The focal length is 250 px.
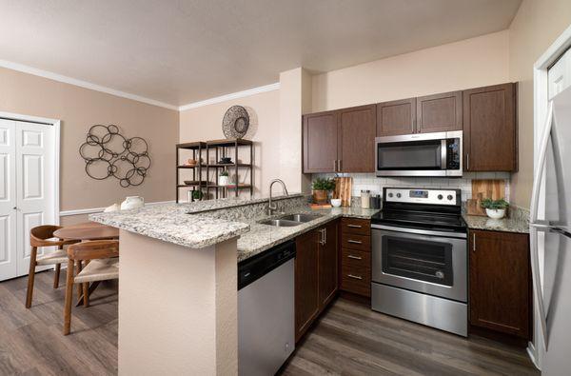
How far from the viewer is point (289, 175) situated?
3422mm

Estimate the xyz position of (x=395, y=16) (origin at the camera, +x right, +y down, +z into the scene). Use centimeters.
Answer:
(98, -153, 224)

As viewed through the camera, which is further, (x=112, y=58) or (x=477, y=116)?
(x=112, y=58)

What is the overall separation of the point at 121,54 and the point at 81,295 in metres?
2.67

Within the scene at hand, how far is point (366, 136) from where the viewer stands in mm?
2861

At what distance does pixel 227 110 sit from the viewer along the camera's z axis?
4.36 metres

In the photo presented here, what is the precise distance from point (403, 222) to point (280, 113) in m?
2.15

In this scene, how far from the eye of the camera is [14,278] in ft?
10.5

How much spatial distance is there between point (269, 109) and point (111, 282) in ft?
10.4

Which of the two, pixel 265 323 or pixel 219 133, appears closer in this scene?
pixel 265 323

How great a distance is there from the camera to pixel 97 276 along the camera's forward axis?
7.06 ft

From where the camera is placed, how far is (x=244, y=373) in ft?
4.25

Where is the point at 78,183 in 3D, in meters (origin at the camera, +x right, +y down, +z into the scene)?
(-3.02, -0.07, 3.65)

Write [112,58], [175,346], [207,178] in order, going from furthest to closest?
[207,178] > [112,58] > [175,346]

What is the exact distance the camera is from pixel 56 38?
2529mm

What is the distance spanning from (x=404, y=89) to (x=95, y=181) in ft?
14.8

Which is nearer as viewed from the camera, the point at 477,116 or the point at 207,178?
the point at 477,116

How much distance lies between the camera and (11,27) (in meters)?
2.33

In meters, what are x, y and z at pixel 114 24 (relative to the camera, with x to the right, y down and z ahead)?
(-1.57, -1.50, 2.30)

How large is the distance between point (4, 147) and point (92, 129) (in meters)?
0.96

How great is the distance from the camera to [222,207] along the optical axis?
1.97 meters

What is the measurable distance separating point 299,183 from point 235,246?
2321mm

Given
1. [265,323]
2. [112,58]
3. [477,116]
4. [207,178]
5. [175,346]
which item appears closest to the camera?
[175,346]
